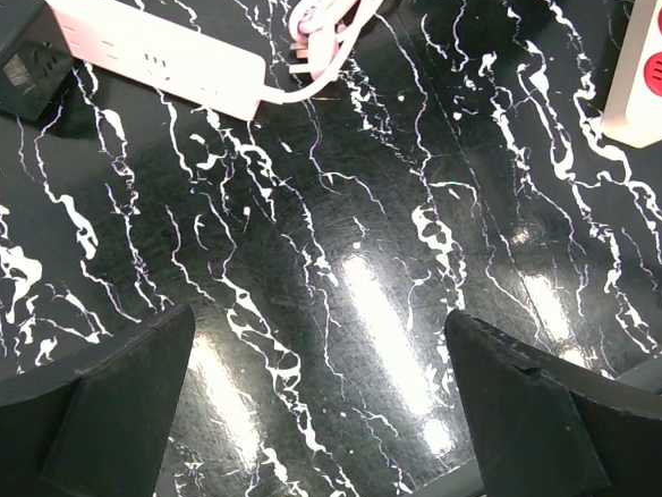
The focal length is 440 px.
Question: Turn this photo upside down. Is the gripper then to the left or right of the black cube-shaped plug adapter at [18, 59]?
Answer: Left.

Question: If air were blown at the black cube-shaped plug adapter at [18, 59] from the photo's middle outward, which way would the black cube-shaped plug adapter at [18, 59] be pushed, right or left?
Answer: Left.

